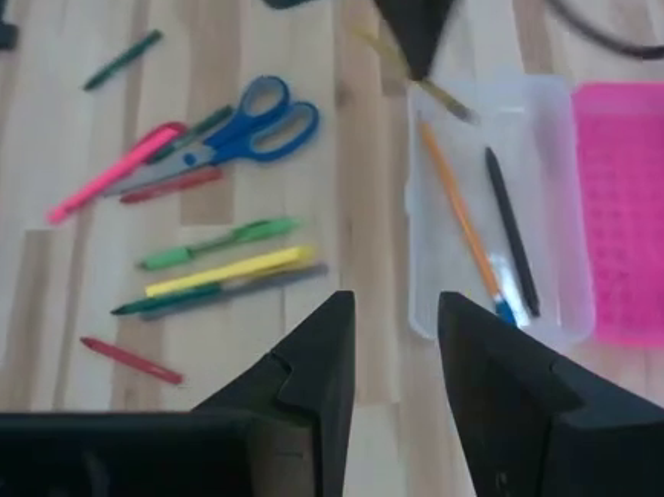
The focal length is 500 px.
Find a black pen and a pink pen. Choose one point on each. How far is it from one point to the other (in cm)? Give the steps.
Black pen: at (527, 285), depth: about 39.0 cm
Pink pen: at (170, 130), depth: about 43.1 cm
Offset in the image plane: about 32.2 cm
Depth offset = 43.1 - 39.0 = 4.1 cm
Total distance = sqrt(offset in the image plane^2 + depth offset^2) = sqrt(32.2^2 + 4.1^2) = 32.5 cm
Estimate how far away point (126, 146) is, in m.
0.437
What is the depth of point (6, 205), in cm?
42.2
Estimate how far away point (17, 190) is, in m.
0.426
